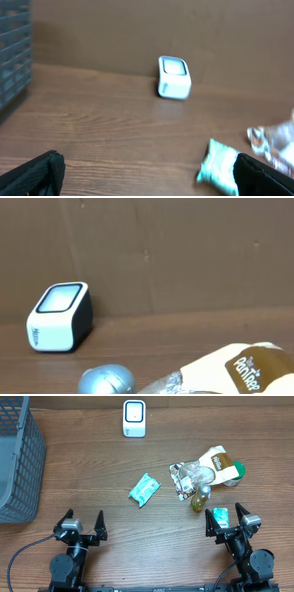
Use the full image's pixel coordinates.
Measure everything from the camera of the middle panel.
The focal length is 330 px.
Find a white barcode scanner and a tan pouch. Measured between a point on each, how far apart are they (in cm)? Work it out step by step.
White barcode scanner: pixel (59, 316), depth: about 55.3 cm
Tan pouch: pixel (255, 393), depth: about 27.5 cm
Offset across the image: about 23.7 cm
Depth offset = 55.3 - 27.5 = 27.8 cm
Straight-line distance = sqrt(offset across the image^2 + depth offset^2) = sqrt(23.7^2 + 27.8^2) = 36.5 cm
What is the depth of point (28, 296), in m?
0.72
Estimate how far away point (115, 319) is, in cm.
66.4
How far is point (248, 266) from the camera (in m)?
0.57
